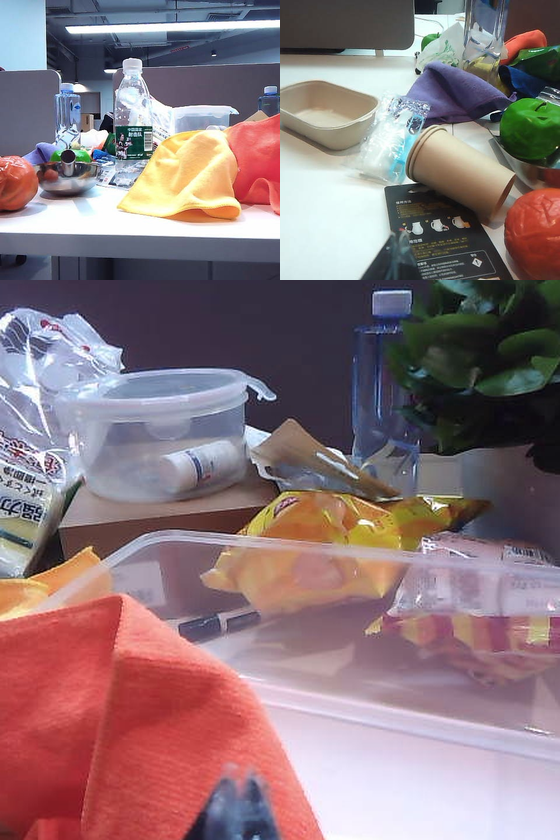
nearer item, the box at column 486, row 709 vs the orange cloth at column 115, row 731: The orange cloth
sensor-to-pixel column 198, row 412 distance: 45.4 cm
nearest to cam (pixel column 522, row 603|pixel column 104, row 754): Pixel column 104, row 754
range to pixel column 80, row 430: 46.5 cm
